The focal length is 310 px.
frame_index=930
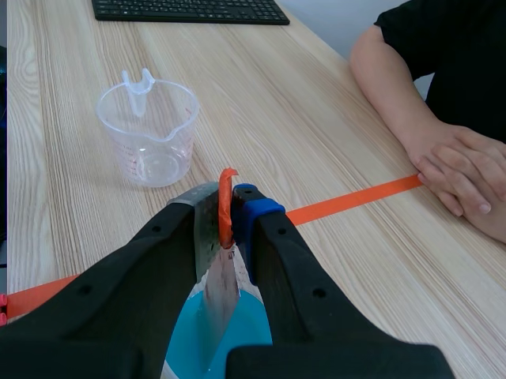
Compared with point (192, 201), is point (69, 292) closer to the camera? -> yes
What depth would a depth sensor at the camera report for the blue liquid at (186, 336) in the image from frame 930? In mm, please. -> Estimated at 224 mm.
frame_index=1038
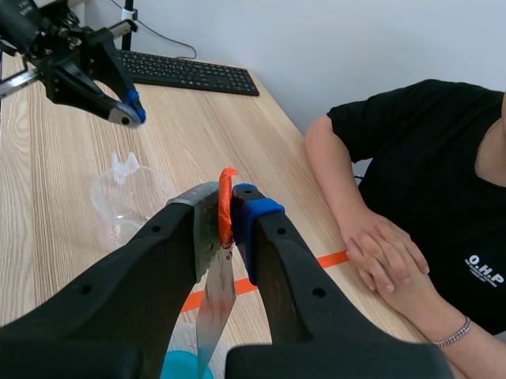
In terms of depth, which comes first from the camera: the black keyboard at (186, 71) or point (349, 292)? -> Point (349, 292) is nearer the lens.
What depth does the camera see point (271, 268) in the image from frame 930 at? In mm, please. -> I'd say 85 mm.
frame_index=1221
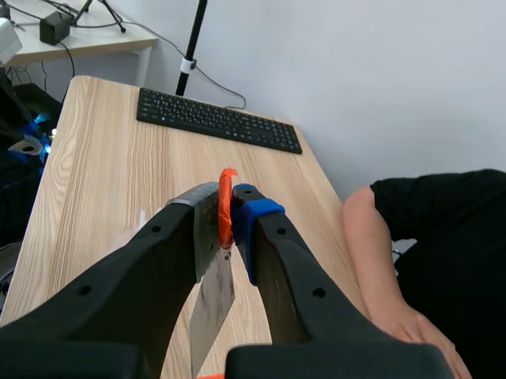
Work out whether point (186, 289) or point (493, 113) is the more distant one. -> The farther one is point (493, 113).
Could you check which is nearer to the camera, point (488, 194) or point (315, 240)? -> Point (488, 194).
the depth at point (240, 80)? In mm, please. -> Roughly 953 mm.
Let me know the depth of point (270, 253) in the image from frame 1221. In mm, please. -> It's roughly 85 mm from the lens.
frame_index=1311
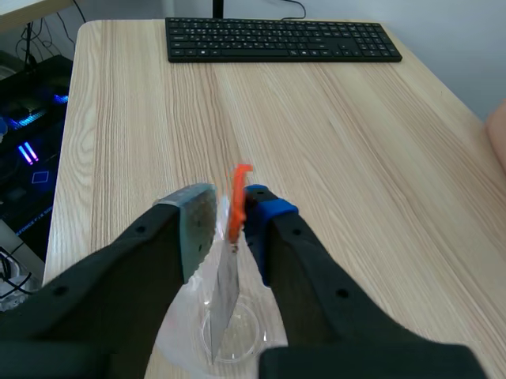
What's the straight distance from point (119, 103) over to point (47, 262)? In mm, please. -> Roughly 226 mm in a straight line.
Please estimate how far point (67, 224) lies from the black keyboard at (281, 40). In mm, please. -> Best guess: 440 mm.
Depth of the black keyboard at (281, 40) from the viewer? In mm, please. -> I'd estimate 536 mm.
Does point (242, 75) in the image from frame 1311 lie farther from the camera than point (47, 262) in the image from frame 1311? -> yes
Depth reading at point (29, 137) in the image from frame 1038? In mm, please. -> That's 476 mm.
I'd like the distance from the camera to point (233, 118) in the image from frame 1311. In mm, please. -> Estimated at 417 mm.
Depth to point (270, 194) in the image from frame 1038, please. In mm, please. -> That's 583 mm.
